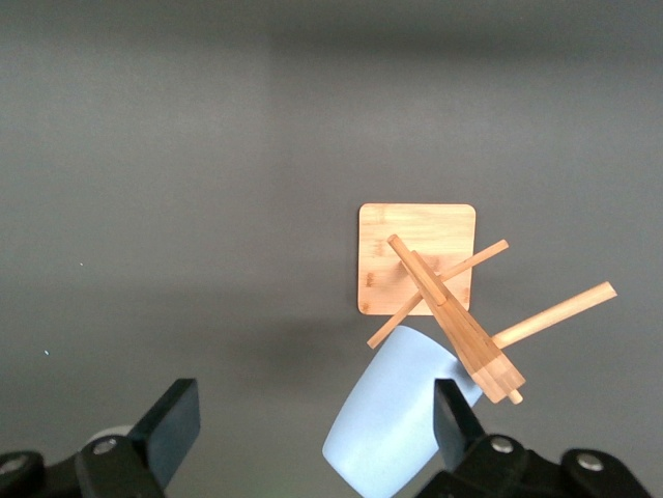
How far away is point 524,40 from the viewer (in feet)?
1.700

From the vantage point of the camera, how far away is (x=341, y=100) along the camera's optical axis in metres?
0.537

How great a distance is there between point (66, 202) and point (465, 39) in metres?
0.596

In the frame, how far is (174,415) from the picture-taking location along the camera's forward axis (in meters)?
0.130

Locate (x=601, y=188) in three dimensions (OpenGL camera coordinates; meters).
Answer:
(0.369, 0.086, -0.550)

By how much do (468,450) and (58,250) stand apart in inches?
25.70

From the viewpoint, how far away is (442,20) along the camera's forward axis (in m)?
0.516

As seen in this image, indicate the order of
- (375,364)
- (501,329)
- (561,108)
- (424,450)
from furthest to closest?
(501,329) → (561,108) → (375,364) → (424,450)

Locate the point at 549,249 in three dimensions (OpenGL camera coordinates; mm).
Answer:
(306, 2, -568)

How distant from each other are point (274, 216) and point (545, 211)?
1.250 feet

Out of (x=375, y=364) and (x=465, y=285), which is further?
(x=465, y=285)

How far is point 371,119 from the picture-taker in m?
0.541

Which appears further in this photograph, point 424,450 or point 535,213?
point 535,213

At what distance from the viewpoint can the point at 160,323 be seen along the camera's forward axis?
23.68 inches

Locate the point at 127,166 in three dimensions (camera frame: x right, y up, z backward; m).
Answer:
(-0.291, 0.118, -0.560)

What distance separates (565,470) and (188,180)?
0.555m

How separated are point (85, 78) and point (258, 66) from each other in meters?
0.238

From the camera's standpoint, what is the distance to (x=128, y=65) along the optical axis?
1.756 ft

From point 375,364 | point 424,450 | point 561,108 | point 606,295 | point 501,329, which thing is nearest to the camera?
point 606,295

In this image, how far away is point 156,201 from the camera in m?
0.568

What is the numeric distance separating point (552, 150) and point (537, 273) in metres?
0.172

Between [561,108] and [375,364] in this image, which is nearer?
[375,364]

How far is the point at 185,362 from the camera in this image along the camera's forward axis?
612mm
